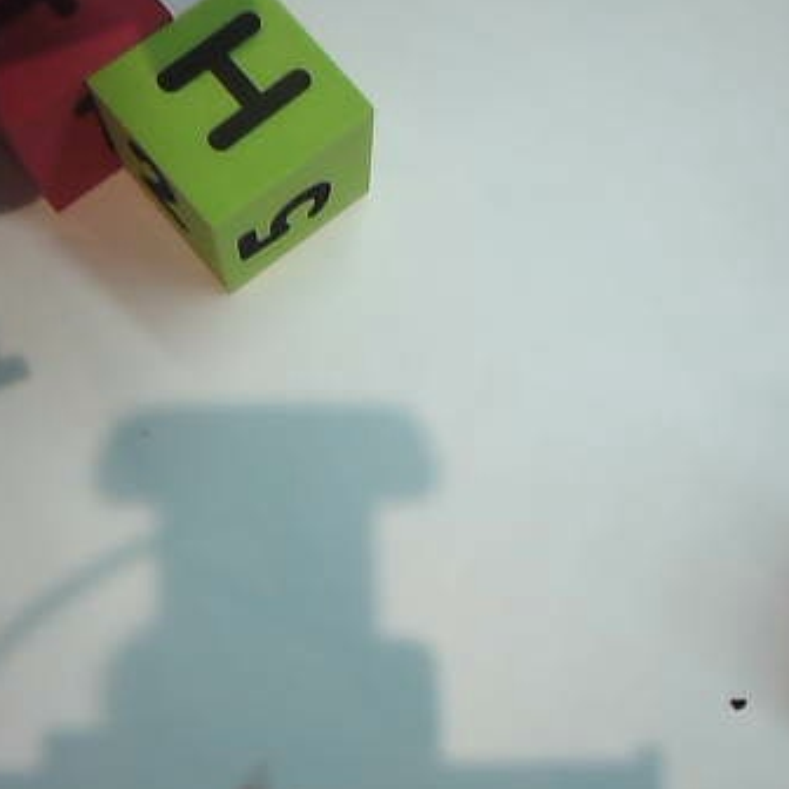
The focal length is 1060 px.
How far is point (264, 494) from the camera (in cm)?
29.5
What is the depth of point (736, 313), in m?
0.312
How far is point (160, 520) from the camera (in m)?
0.292
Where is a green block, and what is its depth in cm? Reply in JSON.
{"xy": [238, 123], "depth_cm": 26.4}
